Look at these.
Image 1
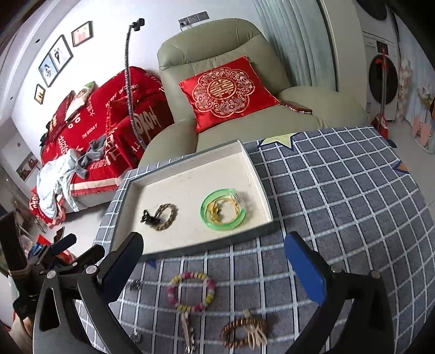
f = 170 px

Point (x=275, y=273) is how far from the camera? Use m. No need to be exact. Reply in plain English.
Estimated at 0.18 metres.
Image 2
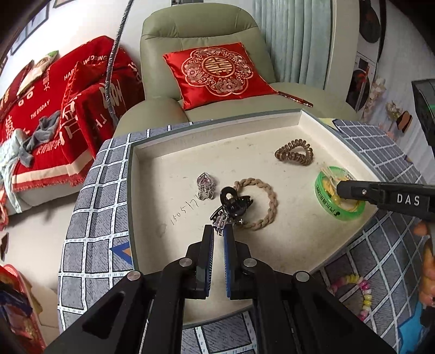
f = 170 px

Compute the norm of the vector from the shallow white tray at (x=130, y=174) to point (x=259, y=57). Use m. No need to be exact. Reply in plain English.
About 1.00 metres.
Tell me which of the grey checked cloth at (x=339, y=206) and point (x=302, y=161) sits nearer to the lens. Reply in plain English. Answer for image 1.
The grey checked cloth at (x=339, y=206) is nearer the lens.
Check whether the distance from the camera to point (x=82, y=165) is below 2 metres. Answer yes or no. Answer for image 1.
Yes.
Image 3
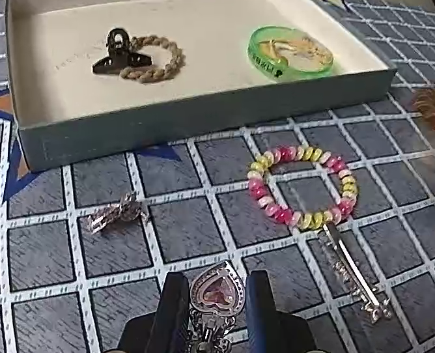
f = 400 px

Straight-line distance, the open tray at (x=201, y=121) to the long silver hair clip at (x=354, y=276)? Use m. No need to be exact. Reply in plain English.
I get 0.13 metres.
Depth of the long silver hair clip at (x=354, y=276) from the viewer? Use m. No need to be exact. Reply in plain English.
It's roughly 0.20 metres from the lens.
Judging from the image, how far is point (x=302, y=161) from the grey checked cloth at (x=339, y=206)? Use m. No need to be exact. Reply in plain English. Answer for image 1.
roughly 0.12 metres
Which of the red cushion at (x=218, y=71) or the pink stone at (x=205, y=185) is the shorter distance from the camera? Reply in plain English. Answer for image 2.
It looks like the pink stone is nearer.
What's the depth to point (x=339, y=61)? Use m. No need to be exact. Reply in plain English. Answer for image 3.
It's 0.36 metres away.
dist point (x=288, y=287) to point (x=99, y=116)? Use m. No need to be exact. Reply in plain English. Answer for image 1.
Somewhere around 1.81 metres.
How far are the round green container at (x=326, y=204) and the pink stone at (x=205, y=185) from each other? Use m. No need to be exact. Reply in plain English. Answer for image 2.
Straight line: 0.13 metres.
